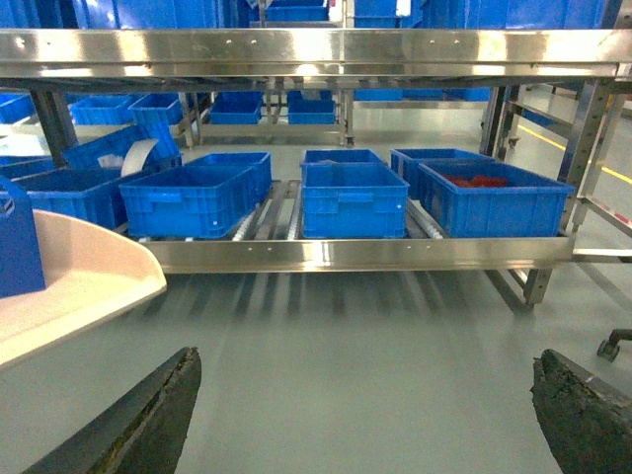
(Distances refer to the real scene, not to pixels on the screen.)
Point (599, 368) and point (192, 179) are 154.6 cm apart.
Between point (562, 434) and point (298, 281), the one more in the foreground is point (562, 434).
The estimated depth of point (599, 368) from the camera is 118.8 cm.
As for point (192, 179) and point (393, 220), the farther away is point (192, 179).
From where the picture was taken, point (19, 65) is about 91.4 cm away.
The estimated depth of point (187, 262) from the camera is 117.5 cm.
